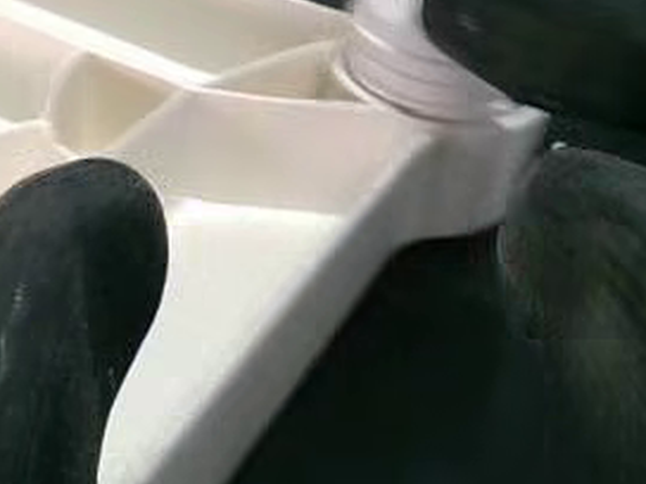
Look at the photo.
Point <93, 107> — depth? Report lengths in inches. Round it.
The camera is 9 inches from point <93, 107>.

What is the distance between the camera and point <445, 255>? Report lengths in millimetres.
Looks like 256 millimetres.

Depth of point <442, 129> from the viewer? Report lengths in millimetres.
Close to 214 millimetres.

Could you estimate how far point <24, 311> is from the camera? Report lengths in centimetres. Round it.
Estimated at 7 centimetres.

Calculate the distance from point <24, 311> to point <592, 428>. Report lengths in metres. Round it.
Straight line: 0.05 metres.

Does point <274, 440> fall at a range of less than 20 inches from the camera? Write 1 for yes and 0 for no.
1

